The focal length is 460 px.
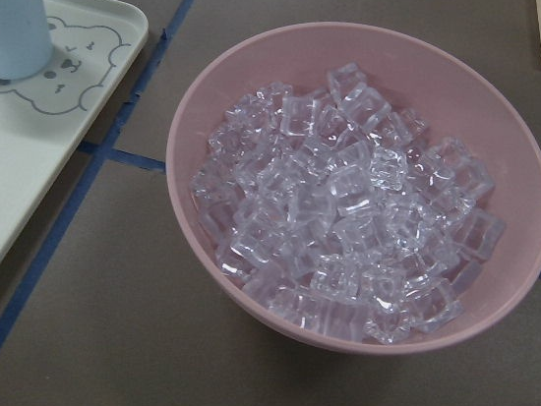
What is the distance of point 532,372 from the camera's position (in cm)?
28.8

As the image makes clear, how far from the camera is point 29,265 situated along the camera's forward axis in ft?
0.951

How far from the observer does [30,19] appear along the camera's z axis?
0.321 m

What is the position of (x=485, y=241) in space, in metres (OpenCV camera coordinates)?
(0.120, 0.021, 0.257)

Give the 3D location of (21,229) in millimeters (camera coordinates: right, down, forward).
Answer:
(-161, 17, 294)

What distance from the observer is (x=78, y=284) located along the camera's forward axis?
11.31 inches

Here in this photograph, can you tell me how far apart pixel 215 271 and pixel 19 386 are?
0.149m

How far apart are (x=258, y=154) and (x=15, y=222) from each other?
0.542 feet

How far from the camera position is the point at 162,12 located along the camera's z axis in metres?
0.416

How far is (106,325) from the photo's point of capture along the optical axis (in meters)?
0.277

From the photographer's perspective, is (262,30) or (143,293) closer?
(143,293)

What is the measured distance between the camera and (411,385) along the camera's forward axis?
0.909 feet

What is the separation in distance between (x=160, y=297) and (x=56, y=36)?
0.250 meters

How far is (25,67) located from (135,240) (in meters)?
0.168

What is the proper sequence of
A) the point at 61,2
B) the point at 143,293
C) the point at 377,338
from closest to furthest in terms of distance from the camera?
1. the point at 377,338
2. the point at 143,293
3. the point at 61,2

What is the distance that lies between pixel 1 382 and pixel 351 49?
11.32 inches

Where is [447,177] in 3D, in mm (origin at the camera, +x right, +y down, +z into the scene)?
(107, -15, 277)

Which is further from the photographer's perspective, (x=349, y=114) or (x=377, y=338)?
(x=349, y=114)

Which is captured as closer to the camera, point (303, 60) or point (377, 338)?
point (377, 338)

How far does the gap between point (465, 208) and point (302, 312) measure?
0.381 ft

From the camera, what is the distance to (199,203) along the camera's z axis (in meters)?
0.254

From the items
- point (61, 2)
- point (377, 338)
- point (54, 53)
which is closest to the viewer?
point (377, 338)

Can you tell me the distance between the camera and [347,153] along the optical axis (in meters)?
0.284
